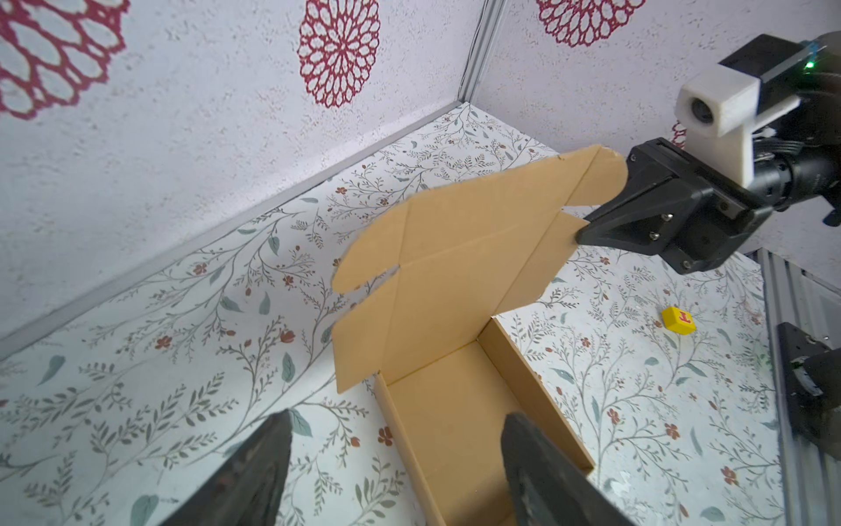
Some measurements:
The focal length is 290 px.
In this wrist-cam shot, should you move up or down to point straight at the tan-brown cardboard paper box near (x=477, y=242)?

Up.

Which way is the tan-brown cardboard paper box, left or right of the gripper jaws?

Right.

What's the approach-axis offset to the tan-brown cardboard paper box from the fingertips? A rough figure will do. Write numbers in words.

Eleven centimetres.

